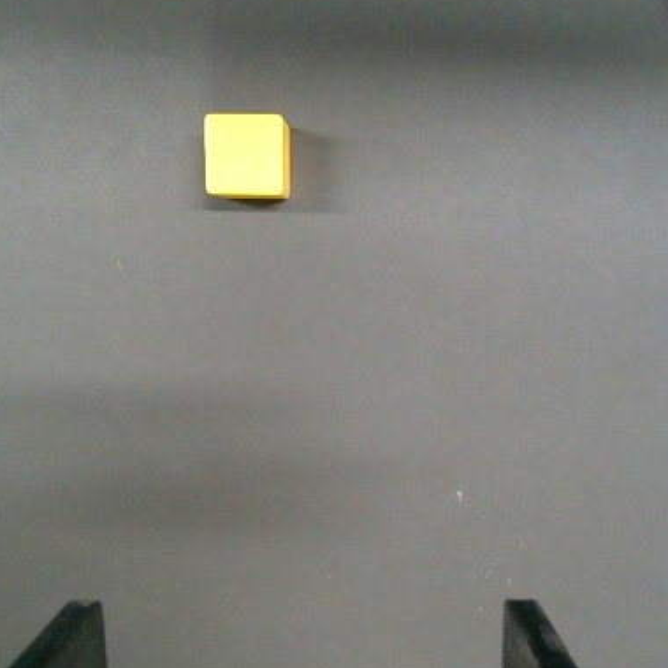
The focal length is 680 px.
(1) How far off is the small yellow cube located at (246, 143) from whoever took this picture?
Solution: 429 millimeters
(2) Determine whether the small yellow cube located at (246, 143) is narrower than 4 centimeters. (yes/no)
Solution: no
